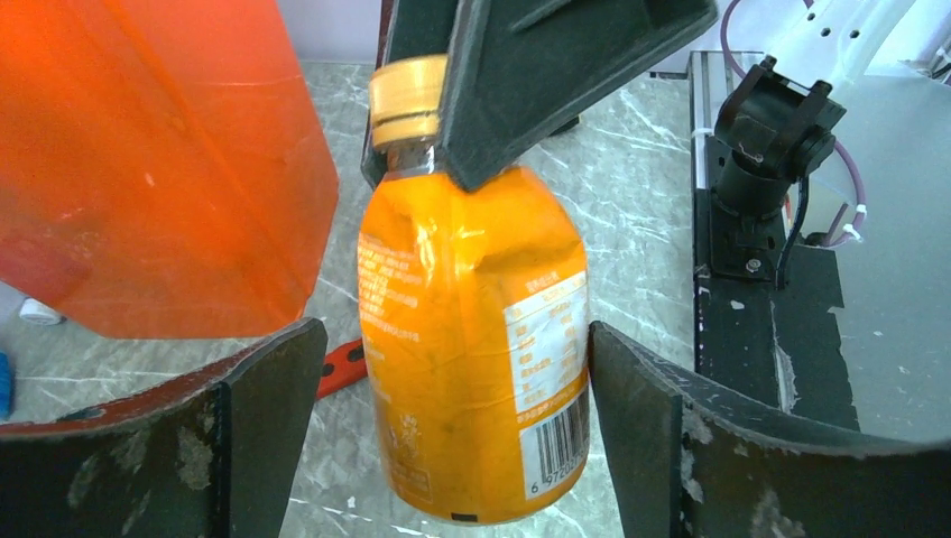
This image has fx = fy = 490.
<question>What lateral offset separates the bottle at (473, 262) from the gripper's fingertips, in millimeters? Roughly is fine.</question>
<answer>right by 6 mm</answer>
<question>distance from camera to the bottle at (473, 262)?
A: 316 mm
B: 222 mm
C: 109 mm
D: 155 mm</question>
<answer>C</answer>
